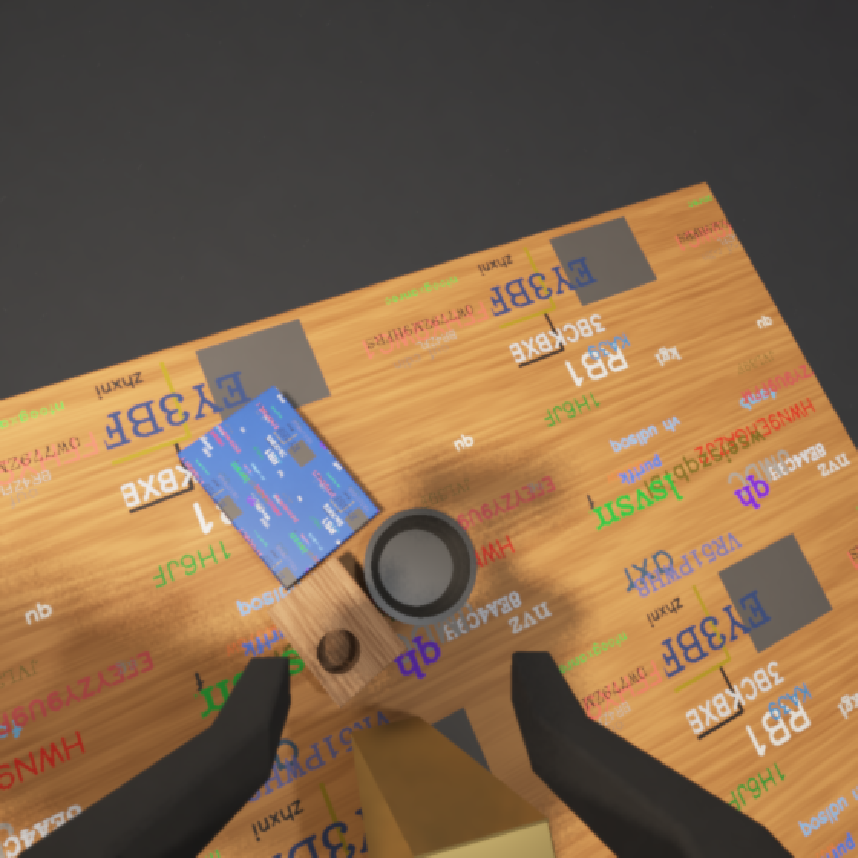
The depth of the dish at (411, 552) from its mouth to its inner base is 1.9 cm.
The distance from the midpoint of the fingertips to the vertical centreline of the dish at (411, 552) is 7.2 cm.
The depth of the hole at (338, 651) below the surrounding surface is 2.5 cm.
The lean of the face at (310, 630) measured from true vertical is 90°.
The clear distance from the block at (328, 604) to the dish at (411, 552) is 0.6 cm.
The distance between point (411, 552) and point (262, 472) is 11.4 cm.
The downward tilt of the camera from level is 71°.
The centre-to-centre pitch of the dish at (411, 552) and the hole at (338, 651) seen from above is 7.4 cm.
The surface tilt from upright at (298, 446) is 90°.
